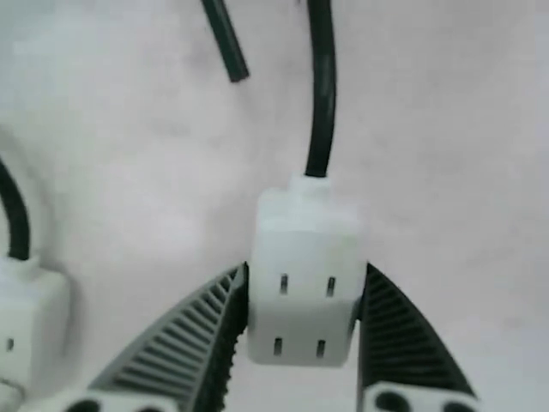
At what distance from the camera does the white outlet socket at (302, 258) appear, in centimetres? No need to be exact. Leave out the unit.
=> 10
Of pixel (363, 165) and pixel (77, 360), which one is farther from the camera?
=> pixel (77, 360)
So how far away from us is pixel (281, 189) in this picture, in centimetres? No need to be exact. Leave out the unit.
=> 12
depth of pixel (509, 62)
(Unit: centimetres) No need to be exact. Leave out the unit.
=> 10
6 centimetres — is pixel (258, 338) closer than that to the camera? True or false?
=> false
